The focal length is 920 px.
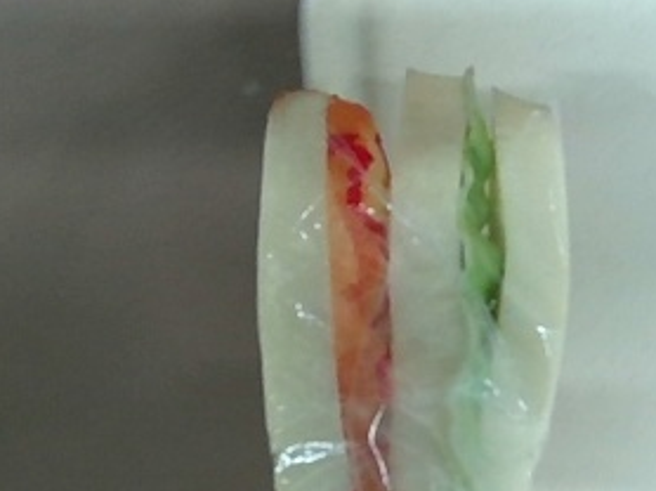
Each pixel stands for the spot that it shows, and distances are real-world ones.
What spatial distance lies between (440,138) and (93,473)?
0.17 m

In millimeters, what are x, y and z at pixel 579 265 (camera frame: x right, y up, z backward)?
(58, -5, -207)

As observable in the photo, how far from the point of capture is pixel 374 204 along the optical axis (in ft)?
0.46

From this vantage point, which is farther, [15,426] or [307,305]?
[15,426]

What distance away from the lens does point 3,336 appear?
10.24 inches

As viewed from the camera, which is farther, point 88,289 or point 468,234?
point 88,289

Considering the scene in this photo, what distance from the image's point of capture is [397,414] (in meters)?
0.13

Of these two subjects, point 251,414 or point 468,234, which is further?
point 251,414

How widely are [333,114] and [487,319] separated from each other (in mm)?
43

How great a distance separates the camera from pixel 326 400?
12.9 cm

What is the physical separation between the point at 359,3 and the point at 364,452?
11.1 cm

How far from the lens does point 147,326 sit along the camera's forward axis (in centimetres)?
24.8

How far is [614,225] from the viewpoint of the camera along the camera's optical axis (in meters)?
0.20

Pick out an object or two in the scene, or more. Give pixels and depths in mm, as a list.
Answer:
- sandwich (414,322): 133 mm

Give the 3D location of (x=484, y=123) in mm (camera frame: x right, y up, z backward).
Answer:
(26, 20, -149)

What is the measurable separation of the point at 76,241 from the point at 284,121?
11.2cm

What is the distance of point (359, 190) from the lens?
142 mm

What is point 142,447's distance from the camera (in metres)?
0.26
